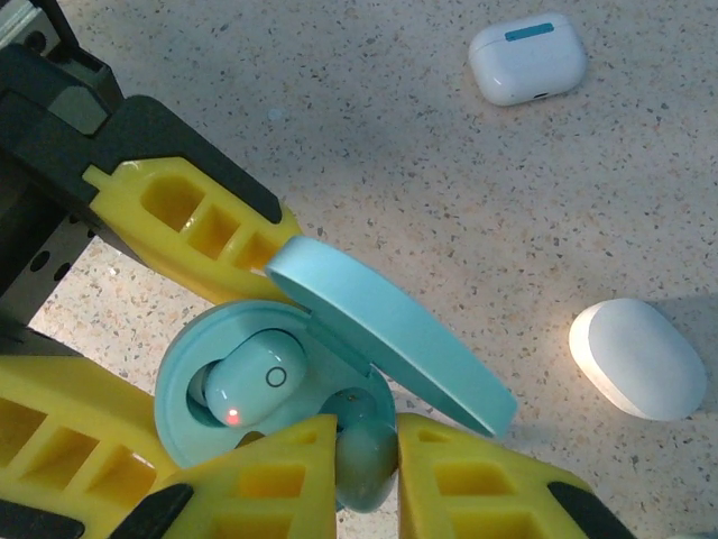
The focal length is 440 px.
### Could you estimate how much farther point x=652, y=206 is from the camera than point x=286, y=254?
16.1 cm

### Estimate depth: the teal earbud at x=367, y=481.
8.1 cm

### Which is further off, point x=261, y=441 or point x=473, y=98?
point x=473, y=98

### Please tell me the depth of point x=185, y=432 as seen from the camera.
8.4 cm

